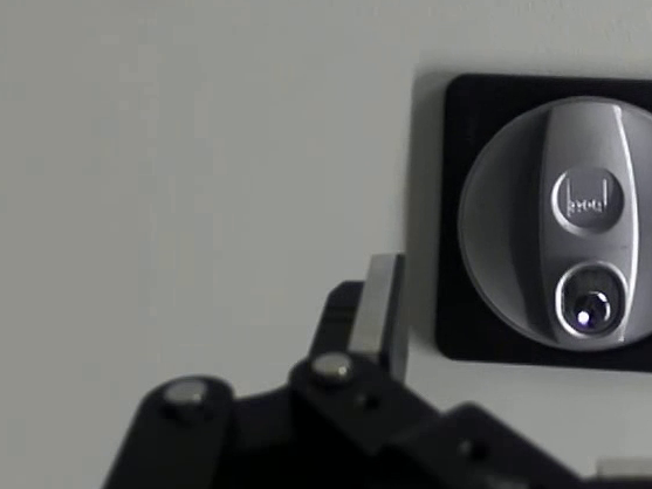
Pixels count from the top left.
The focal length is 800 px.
camera proximity pixel (221,205) vs pixel (617,28) ... pixel (617,28)
nearer to lens (the round silver knob @ (509,220) / pixel (69,335)) ... round silver knob @ (509,220)
pixel (201,135)/pixel (560,126) farther from lens ... pixel (201,135)
range to pixel (309,104) (m) ... 0.244
straight-line distance the round silver knob @ (509,220) to pixel (617,28) (m) ... 0.064
distance from pixel (69,335) to pixel (560,126) (m) ... 0.167
